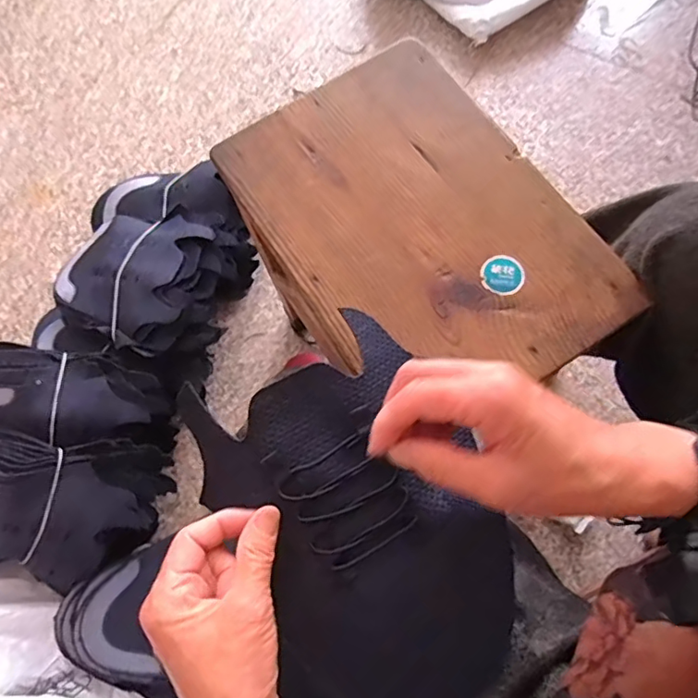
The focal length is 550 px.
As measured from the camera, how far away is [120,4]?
1.102m

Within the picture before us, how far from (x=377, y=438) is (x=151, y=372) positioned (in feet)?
1.736

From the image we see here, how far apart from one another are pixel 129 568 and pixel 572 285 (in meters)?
0.656

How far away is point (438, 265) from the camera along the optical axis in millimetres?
452

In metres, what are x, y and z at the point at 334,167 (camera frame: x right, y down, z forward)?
(-0.013, -0.161, 0.482)

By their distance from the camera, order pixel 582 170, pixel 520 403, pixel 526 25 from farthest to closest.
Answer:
pixel 526 25 → pixel 582 170 → pixel 520 403

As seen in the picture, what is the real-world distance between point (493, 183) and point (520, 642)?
35.0 cm

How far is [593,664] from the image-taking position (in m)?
0.328

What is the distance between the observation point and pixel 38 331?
35.08 inches

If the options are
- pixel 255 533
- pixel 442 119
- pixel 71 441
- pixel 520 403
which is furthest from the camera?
pixel 71 441

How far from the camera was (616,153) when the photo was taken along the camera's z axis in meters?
0.958

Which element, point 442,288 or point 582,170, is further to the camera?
point 582,170

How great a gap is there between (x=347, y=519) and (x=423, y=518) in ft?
0.156

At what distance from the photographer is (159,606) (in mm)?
297

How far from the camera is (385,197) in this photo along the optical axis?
18.62 inches

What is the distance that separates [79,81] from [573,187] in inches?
37.35

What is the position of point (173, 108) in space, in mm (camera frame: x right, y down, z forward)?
(-332, -454, 1021)

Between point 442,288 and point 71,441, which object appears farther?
point 71,441

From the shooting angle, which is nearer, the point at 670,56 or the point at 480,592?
the point at 480,592

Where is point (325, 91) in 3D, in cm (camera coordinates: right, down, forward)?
(-2.2, -24.1, 50.7)

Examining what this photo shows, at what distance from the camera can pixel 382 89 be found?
50.4 cm

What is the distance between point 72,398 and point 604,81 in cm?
105.0

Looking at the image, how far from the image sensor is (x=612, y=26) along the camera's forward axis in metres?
1.060
